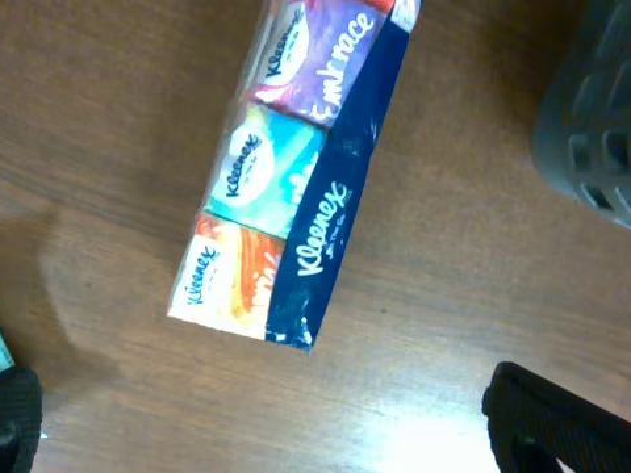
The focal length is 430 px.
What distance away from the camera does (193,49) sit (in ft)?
0.747

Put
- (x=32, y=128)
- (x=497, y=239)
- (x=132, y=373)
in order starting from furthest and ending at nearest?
1. (x=497, y=239)
2. (x=132, y=373)
3. (x=32, y=128)

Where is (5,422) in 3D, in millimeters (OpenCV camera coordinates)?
(-51, 31, 66)

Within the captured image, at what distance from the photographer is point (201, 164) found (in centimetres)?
23.7

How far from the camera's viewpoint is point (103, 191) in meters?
0.229

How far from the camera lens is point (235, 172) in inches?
7.33

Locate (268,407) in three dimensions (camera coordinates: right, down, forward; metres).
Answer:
(-0.030, 0.108, 0.267)

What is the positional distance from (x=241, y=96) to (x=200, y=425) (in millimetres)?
198

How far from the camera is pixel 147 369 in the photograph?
25.0 cm

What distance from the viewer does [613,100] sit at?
0.653 ft

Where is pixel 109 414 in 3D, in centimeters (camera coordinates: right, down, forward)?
(-12.6, 10.9, 24.9)

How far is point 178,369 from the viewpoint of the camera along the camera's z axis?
25.3cm

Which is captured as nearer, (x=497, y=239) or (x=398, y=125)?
(x=398, y=125)

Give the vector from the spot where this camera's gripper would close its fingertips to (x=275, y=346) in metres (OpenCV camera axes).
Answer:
(-0.016, 0.034, 0.167)

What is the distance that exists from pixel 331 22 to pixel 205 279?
124 millimetres

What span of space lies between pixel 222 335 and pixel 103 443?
10.1 centimetres

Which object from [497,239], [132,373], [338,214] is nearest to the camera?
[338,214]

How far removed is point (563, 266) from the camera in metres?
0.290

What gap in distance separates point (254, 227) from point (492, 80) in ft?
0.572

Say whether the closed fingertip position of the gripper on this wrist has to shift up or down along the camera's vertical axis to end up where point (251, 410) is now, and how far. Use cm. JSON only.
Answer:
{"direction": "down", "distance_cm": 7.6}

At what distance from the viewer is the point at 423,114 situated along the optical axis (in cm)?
25.7

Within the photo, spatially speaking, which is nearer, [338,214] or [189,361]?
[338,214]

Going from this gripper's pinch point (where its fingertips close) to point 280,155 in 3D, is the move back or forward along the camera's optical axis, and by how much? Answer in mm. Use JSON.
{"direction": "forward", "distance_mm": 90}

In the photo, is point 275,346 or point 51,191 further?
point 275,346

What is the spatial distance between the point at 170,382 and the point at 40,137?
0.160 m

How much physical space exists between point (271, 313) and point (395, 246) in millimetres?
100

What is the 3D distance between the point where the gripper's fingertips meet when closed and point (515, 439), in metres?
0.048
